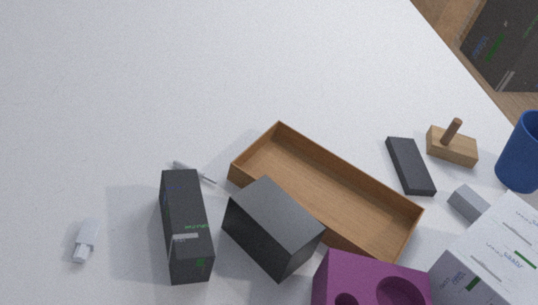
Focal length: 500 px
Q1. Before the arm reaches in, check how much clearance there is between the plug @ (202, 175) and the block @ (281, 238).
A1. approximately 5 centimeters

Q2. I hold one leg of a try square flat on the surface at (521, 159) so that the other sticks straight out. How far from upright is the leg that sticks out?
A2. approximately 81 deg

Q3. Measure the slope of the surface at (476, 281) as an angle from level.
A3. approximately 89 deg

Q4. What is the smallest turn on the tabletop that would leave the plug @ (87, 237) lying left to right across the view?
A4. approximately 87 deg

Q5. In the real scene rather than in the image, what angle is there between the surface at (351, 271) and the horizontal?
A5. approximately 0 deg

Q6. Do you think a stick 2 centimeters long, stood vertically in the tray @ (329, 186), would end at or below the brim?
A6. yes

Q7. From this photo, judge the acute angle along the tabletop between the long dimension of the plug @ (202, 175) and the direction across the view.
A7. approximately 24 deg

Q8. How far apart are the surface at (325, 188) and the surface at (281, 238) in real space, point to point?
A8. approximately 15 centimeters

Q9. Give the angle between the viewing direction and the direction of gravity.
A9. approximately 47 deg

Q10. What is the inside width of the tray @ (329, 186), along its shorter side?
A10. approximately 10 centimeters

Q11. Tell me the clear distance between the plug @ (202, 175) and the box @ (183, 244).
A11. approximately 2 centimeters

